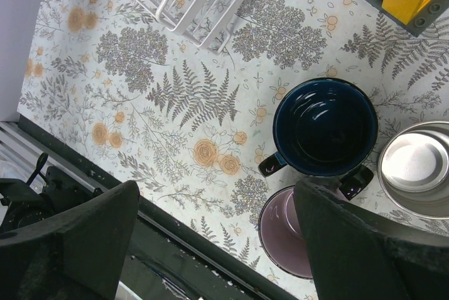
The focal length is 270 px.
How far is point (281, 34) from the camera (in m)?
0.338
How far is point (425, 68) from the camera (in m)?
0.276
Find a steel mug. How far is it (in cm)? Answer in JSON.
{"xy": [426, 164], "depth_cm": 27.7}
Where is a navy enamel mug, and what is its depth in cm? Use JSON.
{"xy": [325, 127], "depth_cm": 31.3}
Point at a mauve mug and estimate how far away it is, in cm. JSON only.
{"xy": [284, 234], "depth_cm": 29.9}
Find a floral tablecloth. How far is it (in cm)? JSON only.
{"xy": [187, 105], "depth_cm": 40.1}
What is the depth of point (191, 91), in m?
0.397
